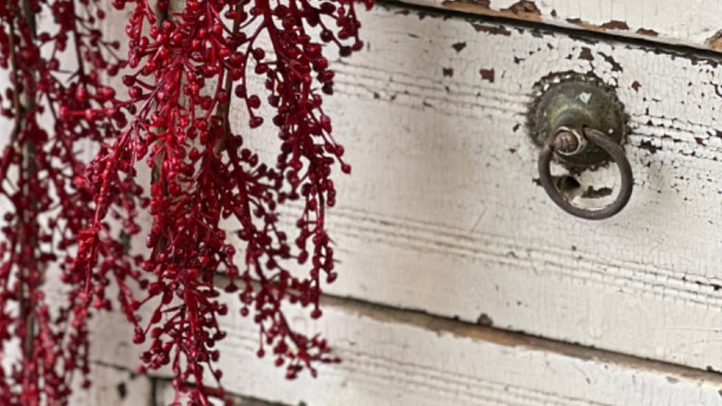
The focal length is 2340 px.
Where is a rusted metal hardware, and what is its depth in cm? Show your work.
Pixel: (580, 138)
Opposite edges: (566, 72), (596, 218)
Span in pixels = sqrt((596 - 566)**2 + (218 - 72)**2) = 149 px
Actual span ~ 6.3 cm
Distance from the camera = focal length * actual span / span in pixels = 2340 * 6.3 / 149 = 98.9 cm
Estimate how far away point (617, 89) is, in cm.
99.1
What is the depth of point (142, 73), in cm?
91.3
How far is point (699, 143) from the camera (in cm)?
98.3
